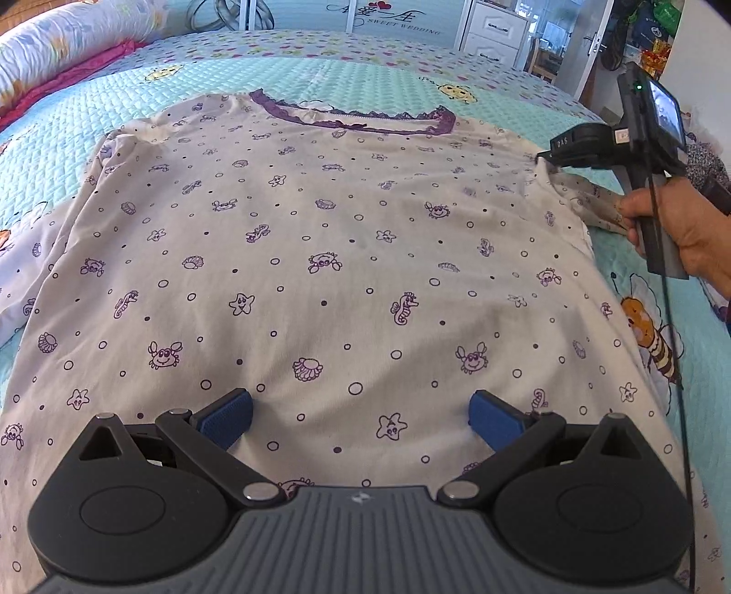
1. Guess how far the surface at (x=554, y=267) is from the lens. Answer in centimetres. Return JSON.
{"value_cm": 21.1}
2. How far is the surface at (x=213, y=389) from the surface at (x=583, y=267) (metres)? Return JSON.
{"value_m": 0.250}
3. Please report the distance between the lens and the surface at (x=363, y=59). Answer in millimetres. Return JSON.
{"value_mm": 584}
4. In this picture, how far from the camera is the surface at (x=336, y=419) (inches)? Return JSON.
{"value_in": 5.2}
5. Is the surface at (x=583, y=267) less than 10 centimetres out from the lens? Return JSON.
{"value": false}
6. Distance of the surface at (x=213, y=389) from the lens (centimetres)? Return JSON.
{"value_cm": 13.6}
